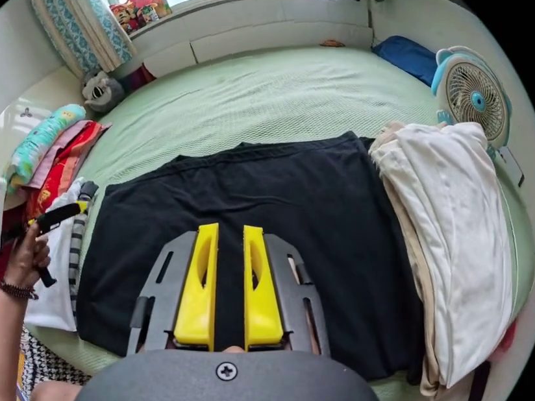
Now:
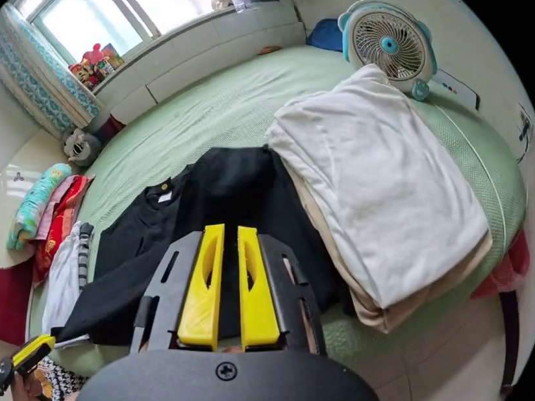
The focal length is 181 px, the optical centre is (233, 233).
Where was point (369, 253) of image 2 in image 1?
[459, 340]
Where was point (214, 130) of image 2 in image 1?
[278, 109]
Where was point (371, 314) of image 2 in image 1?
[430, 387]
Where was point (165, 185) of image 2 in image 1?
[208, 159]
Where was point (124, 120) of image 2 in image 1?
[156, 72]
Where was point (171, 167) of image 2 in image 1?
[216, 138]
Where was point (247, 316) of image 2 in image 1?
moved
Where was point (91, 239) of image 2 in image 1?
[92, 203]
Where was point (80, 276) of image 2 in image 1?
[71, 249]
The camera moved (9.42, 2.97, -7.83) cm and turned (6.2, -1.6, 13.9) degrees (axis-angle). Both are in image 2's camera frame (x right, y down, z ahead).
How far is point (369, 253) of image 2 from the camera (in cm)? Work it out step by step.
Match in image 1: (459, 340)
Lens distortion: too large to triangulate
Depth by eye ≈ 11.9 cm
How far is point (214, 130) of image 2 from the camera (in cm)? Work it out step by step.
Match in image 1: (278, 109)
Lens distortion: too large to triangulate
Depth by eye ≈ 43.7 cm
